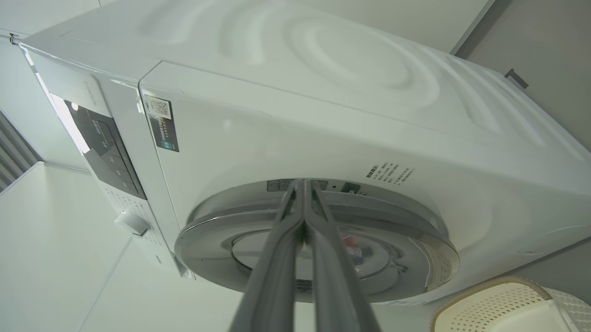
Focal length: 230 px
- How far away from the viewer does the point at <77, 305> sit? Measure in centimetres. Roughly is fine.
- 64 centimetres
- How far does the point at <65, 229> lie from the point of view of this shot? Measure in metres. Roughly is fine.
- 0.74 metres
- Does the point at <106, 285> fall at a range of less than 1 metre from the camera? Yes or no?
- Yes
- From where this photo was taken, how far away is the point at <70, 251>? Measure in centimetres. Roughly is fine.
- 71 centimetres
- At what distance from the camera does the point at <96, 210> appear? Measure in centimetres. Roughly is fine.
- 80 centimetres
